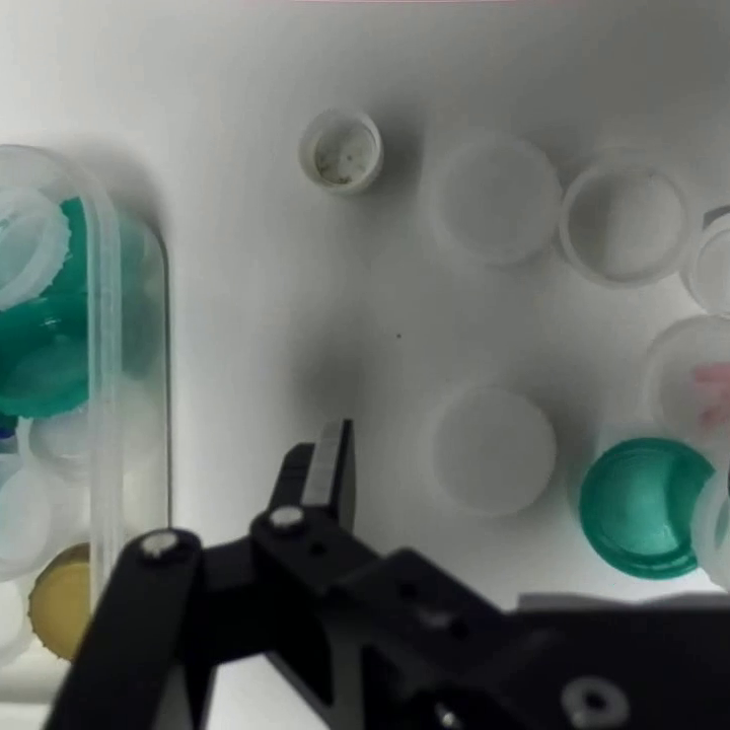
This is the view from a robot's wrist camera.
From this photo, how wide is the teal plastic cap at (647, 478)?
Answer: roughly 31 millimetres
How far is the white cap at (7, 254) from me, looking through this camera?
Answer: roughly 219 millimetres
